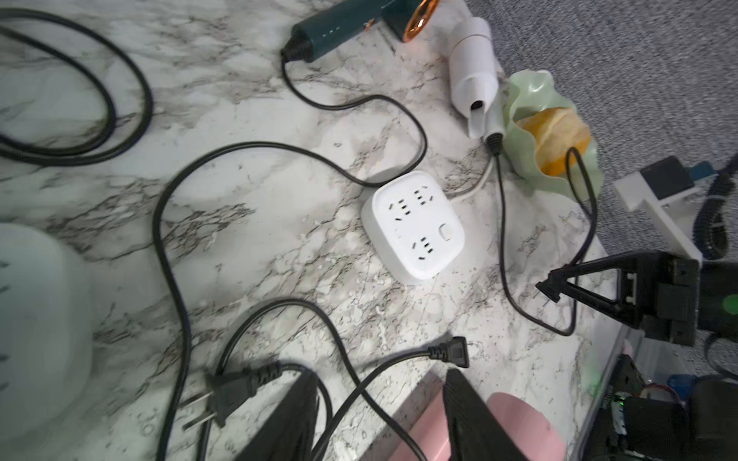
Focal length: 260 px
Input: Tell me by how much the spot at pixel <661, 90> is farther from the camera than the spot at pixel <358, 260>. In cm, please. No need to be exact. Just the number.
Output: 18
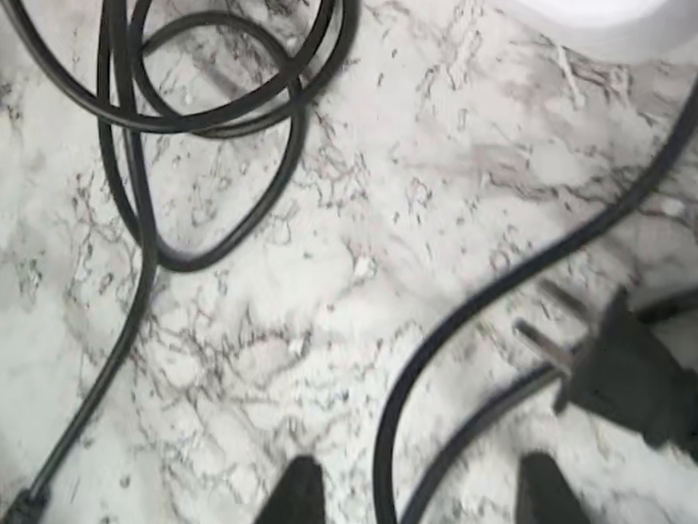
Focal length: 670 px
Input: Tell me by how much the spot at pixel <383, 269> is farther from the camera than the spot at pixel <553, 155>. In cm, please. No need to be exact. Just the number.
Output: 3
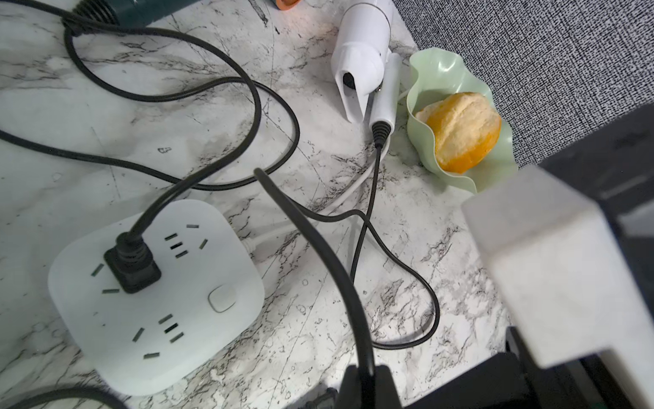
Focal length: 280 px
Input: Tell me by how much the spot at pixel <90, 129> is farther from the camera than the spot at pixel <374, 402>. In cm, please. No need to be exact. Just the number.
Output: 16
